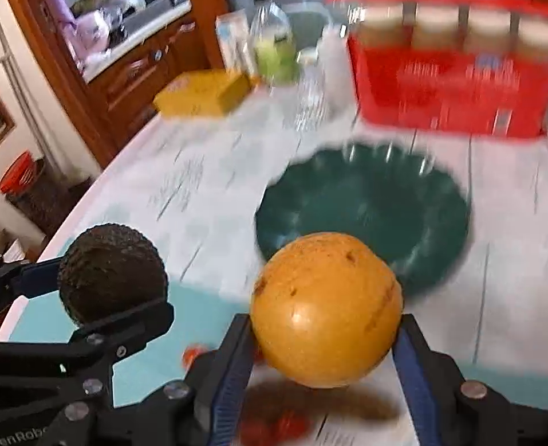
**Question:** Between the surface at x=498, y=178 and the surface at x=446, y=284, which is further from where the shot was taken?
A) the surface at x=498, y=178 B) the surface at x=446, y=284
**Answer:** A

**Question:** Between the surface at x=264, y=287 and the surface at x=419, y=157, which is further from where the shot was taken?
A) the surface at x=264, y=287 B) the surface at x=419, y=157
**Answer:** B

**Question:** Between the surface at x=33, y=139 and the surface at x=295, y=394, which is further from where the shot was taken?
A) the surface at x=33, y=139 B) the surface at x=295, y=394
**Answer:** A

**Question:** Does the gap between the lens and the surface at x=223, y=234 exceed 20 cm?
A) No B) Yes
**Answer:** B

